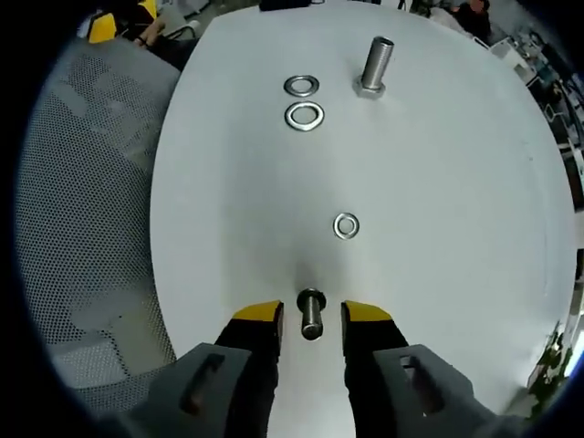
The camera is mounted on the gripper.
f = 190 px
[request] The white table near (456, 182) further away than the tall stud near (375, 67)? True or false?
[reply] true
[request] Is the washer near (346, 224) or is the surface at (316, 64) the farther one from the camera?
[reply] Of the washer near (346, 224) and the surface at (316, 64), the more remote from the camera is the surface at (316, 64).
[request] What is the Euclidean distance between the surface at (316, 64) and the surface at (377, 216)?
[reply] The real-world distance between the surface at (316, 64) and the surface at (377, 216) is approximately 7.4 inches.
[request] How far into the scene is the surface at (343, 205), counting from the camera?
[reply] Measured from the camera, the surface at (343, 205) is 5.8 inches away.
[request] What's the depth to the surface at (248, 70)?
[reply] Seen from the camera, the surface at (248, 70) lies at a depth of 6.9 inches.
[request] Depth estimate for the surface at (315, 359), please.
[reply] The surface at (315, 359) is at a depth of 5.0 inches.
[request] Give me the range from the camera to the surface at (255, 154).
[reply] The distance between the lens and the surface at (255, 154) is 6.1 inches.
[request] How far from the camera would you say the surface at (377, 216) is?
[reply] The camera's distance to the surface at (377, 216) comes out to 5.7 inches.
